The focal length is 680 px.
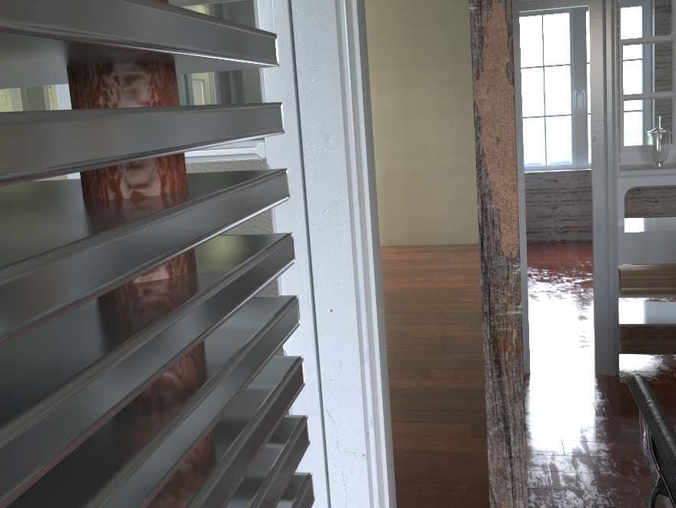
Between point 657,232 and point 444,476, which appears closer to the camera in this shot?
point 444,476

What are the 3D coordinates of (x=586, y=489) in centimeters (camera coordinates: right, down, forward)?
(106, 100, 295)

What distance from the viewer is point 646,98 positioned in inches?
156

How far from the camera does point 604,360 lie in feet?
13.3

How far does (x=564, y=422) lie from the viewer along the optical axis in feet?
11.6

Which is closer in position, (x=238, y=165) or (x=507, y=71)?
(x=507, y=71)

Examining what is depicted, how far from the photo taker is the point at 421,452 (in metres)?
3.35

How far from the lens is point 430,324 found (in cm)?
519

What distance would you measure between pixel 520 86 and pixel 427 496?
2240 mm

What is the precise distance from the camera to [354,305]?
4.97 feet

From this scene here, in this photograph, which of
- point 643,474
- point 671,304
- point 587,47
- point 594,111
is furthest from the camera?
point 587,47

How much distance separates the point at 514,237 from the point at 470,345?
3.67 meters

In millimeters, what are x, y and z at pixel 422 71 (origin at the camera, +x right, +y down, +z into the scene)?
(953, -2056, 7530)

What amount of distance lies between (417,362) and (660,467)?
9.34ft

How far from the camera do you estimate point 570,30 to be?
7.21 meters

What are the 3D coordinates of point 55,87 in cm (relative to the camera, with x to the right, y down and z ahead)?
(-66, -39, 159)

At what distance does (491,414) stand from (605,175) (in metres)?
2.95

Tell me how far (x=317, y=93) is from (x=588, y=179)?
6617 millimetres

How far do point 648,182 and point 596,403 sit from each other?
1.32m

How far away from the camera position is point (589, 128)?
7411 millimetres

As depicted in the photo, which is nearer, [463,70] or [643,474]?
[643,474]

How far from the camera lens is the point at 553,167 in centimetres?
758

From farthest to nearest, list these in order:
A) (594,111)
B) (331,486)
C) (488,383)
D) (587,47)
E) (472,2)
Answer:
(587,47), (594,111), (331,486), (488,383), (472,2)
